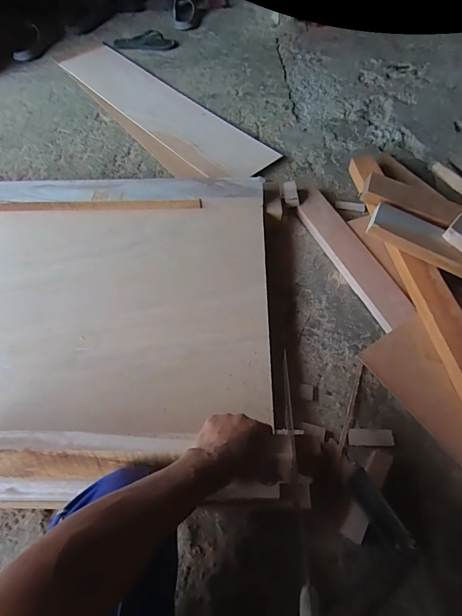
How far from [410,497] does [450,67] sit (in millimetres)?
1551

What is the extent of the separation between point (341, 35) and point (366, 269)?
1308 mm

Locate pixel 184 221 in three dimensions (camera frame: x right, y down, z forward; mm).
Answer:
(-115, -212, 902)

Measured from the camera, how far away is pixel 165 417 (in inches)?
25.67

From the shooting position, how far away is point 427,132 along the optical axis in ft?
3.900

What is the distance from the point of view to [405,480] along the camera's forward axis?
2.083ft

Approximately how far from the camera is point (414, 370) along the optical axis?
691 millimetres

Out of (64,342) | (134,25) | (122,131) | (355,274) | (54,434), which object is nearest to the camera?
(54,434)

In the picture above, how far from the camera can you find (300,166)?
1110 mm

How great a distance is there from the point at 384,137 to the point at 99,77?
3.605ft

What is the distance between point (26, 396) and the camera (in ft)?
2.232

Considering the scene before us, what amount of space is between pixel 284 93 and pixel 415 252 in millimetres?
904

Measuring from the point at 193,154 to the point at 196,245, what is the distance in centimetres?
43.5

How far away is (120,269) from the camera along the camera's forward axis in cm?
85.0

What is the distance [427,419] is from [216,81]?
136.4cm

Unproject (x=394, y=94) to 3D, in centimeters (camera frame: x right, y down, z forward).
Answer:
(58.5, -76.4, 131.5)

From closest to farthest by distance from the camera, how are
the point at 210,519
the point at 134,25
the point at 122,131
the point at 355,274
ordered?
the point at 210,519
the point at 355,274
the point at 122,131
the point at 134,25

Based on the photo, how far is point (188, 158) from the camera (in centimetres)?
113.2

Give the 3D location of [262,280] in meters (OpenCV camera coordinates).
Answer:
(0.069, -0.061, 0.810)

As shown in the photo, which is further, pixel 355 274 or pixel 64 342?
pixel 355 274

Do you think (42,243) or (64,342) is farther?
(42,243)

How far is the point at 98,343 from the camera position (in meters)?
0.752

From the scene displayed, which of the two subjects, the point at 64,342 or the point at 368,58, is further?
the point at 368,58
